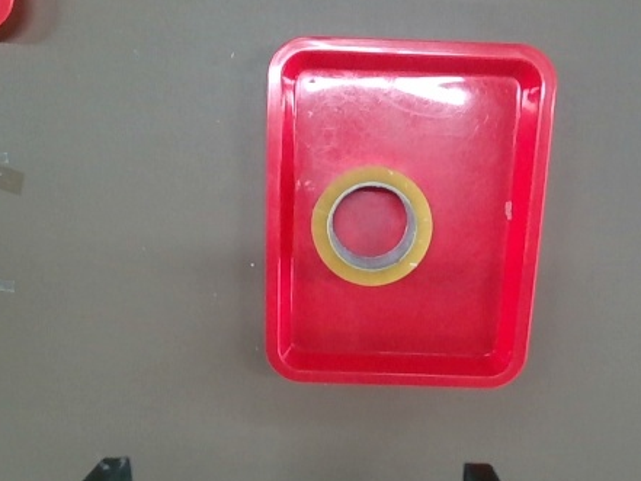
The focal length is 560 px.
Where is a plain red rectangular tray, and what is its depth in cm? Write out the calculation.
Pixel: (449, 115)
Edge pixels: (402, 383), (413, 43)
Apparent size = sqrt((413 - 402)^2 + (383 - 43)^2) = 340 px
Actual size: about 32.7 cm
Distance from the camera = focal length * actual size / apparent size = 560 * 32.7 / 340 = 53.9 cm
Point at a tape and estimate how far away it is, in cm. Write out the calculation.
Pixel: (380, 269)
Edge pixels: (311, 226), (432, 226)
Apparent size = 432 - 311 = 121 px
Actual size: about 11.4 cm
Distance from the camera = focal length * actual size / apparent size = 560 * 11.4 / 121 = 52.8 cm
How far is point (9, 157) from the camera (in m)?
0.557
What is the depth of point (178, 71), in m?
0.538
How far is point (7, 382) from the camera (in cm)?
60.8
